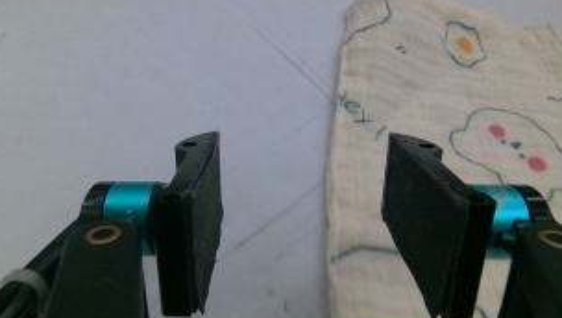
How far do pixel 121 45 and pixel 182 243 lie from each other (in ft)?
0.454

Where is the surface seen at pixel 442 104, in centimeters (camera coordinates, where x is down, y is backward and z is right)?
(-2.7, -19.8, 7.8)

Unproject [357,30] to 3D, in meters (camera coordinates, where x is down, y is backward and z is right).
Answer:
(-0.070, -0.218, 0.041)

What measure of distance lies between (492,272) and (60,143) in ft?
0.544

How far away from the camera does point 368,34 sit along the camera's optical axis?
0.218m

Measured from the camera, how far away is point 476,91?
8.19 inches

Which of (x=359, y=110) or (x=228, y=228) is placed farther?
(x=359, y=110)

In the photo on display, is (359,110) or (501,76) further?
(501,76)

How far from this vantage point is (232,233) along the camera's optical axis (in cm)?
14.1

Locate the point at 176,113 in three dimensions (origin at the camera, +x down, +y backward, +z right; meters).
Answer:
(-0.019, -0.165, -0.044)

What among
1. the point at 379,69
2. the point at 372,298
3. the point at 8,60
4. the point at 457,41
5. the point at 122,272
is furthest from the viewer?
the point at 457,41

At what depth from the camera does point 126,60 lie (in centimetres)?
17.6

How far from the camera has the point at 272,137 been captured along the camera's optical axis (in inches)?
6.60

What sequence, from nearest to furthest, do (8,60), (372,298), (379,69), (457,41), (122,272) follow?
1. (122,272)
2. (372,298)
3. (8,60)
4. (379,69)
5. (457,41)

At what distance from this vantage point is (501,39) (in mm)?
238

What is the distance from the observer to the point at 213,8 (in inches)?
8.14

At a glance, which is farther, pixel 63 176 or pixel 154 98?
pixel 154 98

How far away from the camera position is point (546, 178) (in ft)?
0.601

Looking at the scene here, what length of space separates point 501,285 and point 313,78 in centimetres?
11.4

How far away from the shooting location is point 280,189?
155mm

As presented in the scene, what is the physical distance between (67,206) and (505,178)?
17.7 centimetres

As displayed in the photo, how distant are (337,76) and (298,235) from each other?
8.6 centimetres

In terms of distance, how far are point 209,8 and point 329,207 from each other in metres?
0.124
